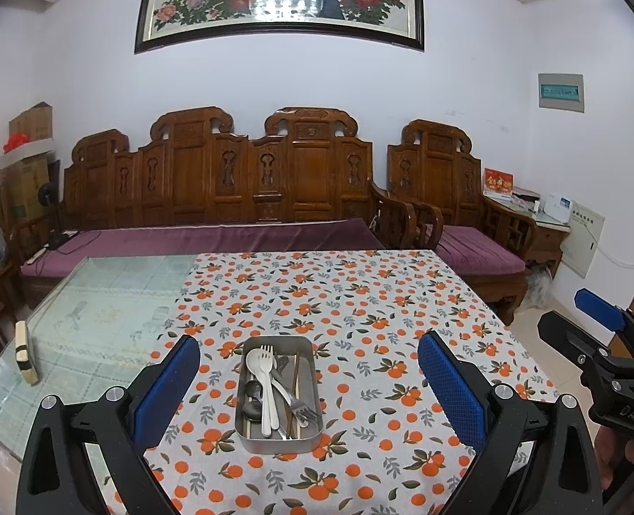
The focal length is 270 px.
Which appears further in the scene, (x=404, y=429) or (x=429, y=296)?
(x=429, y=296)

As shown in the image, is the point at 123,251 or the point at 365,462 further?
the point at 123,251

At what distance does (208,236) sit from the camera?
4.188 ft

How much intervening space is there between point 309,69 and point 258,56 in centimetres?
30.2

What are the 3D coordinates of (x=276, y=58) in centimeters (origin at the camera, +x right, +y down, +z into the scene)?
(-21.8, -113.1, 123.1)

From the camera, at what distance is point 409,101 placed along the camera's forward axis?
55.06 inches

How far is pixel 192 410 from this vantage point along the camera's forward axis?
0.363 m

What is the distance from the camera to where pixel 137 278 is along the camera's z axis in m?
0.708

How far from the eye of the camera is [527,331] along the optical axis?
1.242 m

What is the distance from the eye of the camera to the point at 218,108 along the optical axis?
4.246ft

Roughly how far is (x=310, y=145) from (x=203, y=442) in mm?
1444

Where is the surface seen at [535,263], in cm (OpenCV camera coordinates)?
(149.9, 3.6, 142.2)

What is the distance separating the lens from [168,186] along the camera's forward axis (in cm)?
137.9

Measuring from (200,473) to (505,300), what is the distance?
1559mm

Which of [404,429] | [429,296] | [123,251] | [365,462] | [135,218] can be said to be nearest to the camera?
[365,462]

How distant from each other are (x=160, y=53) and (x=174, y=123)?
0.517 metres

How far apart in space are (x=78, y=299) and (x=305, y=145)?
4.311 feet

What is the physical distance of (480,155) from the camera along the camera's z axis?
5.025 ft

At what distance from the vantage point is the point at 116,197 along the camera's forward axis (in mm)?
1342

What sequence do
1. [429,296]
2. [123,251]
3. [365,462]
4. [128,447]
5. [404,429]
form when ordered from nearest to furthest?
[128,447] → [365,462] → [404,429] → [429,296] → [123,251]

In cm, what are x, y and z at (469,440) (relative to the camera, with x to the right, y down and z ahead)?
(4.9, 5.8, 6.2)

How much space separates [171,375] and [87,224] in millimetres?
1973

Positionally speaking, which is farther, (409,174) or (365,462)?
(409,174)
